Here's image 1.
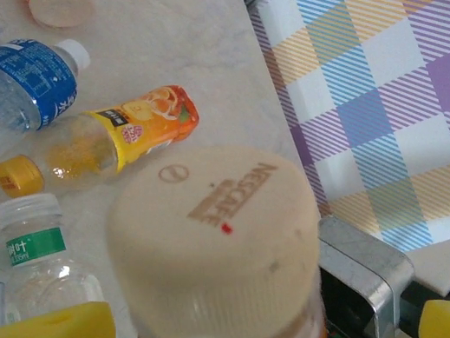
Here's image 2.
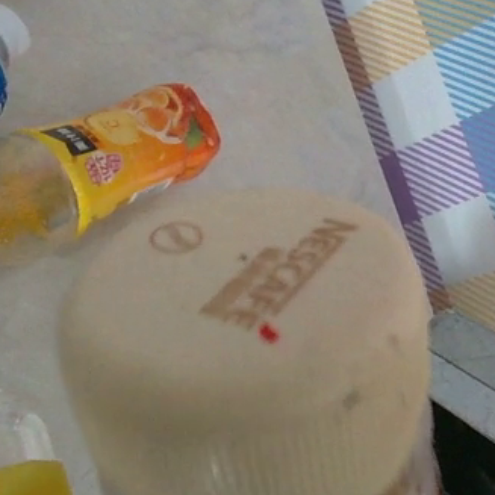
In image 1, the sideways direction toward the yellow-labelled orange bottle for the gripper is left.
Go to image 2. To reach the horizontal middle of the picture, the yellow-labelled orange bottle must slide right.
